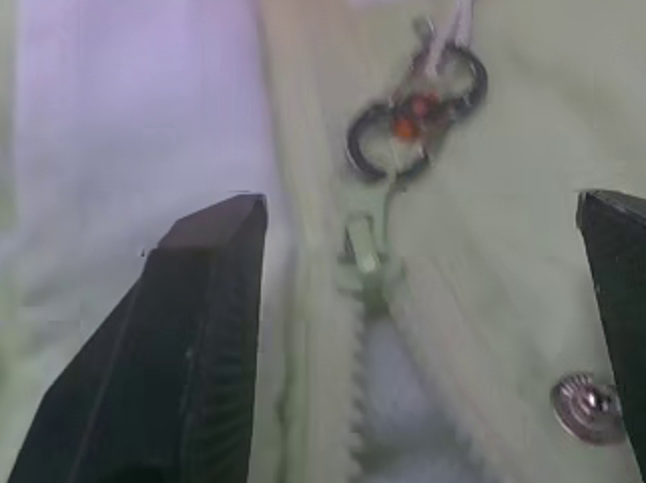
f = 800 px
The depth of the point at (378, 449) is 10.0 cm.
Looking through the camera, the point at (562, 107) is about 12.9 cm away.
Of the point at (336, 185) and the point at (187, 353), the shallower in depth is the point at (187, 353).
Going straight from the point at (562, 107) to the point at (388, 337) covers 5.2 cm.
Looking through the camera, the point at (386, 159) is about 12.5 cm away.
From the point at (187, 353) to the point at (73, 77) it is 6.8 cm.
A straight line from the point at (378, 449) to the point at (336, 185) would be 4.0 cm long.
